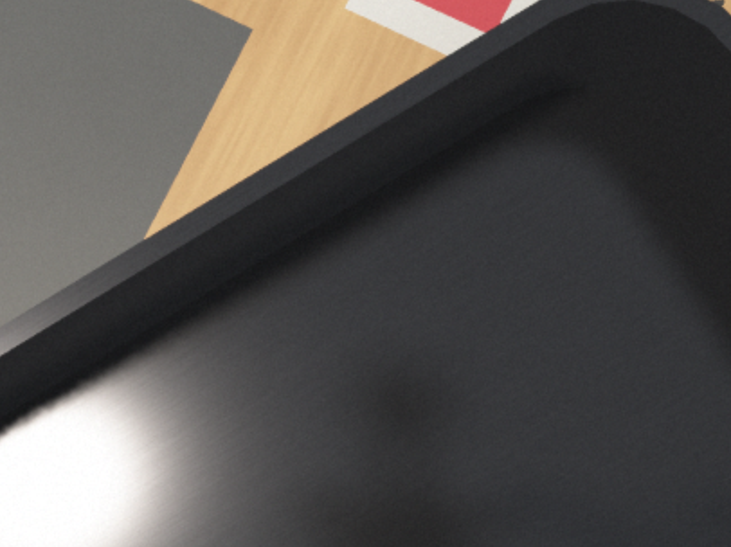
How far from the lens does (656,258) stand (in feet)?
0.866

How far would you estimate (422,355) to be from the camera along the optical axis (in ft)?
0.861

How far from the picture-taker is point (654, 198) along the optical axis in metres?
0.267

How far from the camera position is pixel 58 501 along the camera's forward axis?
0.260 m

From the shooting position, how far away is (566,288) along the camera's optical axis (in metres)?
0.264

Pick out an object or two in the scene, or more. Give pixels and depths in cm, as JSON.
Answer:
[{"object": "bin", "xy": [413, 441], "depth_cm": 25.9}]

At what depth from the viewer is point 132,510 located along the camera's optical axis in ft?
0.851

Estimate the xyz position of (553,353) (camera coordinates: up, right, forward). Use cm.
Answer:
(-2.3, 5.4, 26.1)

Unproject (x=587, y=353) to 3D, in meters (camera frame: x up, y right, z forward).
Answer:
(-0.023, 0.063, 0.261)

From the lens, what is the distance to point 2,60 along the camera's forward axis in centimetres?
28.3

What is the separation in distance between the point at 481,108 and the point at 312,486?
11.6cm

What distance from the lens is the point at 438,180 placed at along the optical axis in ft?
0.885
